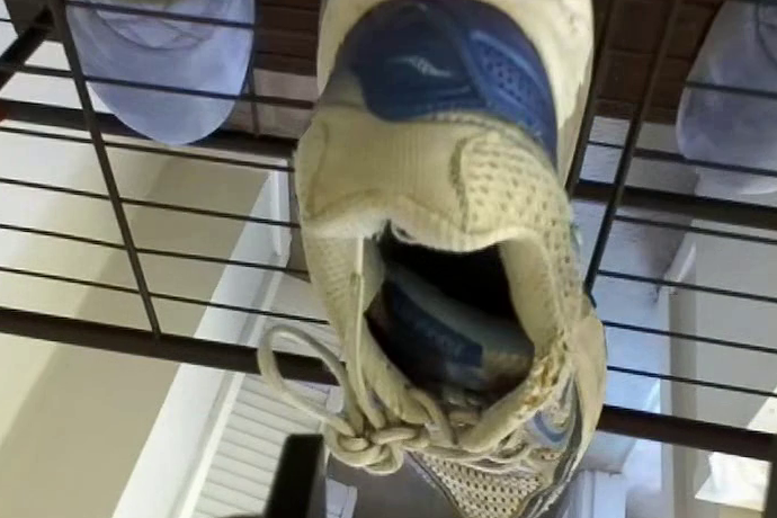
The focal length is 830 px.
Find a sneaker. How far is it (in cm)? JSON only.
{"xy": [457, 26], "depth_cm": 20.6}
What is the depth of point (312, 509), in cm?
13.1
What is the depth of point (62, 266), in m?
1.25
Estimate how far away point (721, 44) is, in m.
0.38
